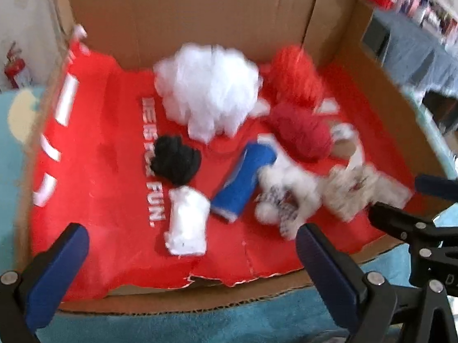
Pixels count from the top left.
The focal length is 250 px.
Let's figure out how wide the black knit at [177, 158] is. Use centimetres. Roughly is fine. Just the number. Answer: 4
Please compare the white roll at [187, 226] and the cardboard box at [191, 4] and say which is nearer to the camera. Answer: white roll
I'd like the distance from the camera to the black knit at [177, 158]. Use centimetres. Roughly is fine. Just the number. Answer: 19
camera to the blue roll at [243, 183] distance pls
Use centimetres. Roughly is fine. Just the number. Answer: 20
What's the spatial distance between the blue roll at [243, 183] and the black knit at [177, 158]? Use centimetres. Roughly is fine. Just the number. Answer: 6
